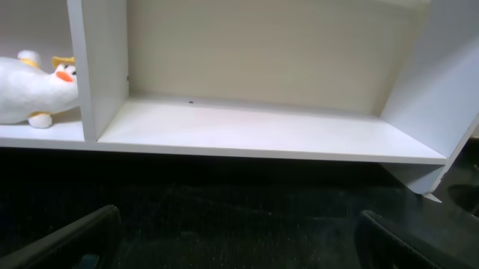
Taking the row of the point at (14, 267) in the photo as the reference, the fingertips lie above it.
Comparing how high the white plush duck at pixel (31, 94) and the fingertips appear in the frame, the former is higher.
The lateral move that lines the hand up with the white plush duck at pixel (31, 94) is 25 cm left.
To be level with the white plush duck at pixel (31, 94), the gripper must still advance 20 cm.
